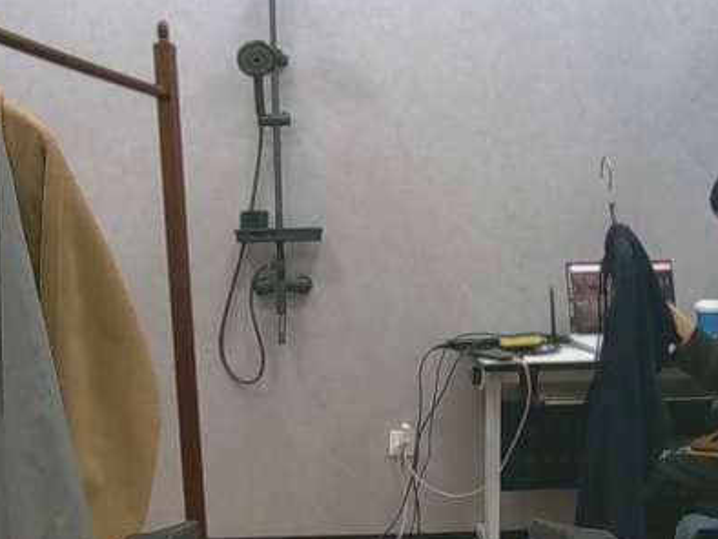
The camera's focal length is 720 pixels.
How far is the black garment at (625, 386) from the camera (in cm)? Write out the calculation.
Actual size: about 9.9 cm
Edge pixels: (592, 383), (658, 389)
Apparent size = sqrt((658 - 592)^2 + (389 - 383)^2) = 66 px
Depth = focal length * actual size / apparent size = 720 * 9.9 / 66 = 108.0 cm
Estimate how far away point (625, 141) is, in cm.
233.3
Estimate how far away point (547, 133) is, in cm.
233.2
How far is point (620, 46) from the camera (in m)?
2.29
